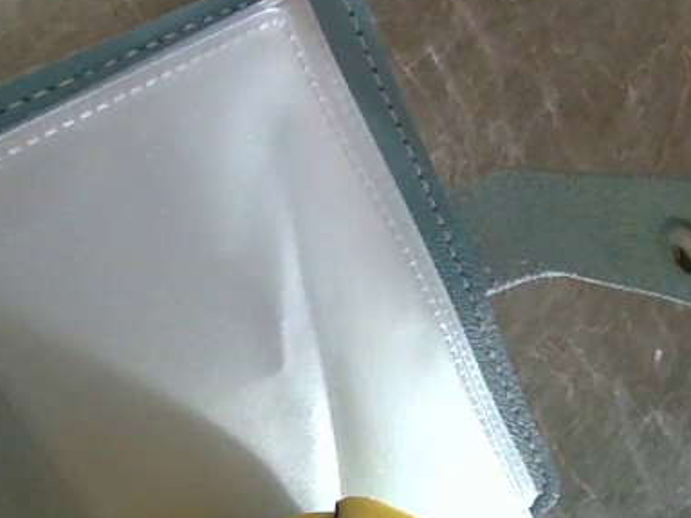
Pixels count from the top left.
1. Pick the nearer of the surface at 423,453 and the teal card holder at pixel 132,257.
teal card holder at pixel 132,257
2. What depth would a depth sensor at the camera report for the surface at 231,22 (centimetres)? Number only.
9.4
3. Please identify which of the surface at 453,491 and the surface at 262,87 is nearest the camera.
surface at 262,87
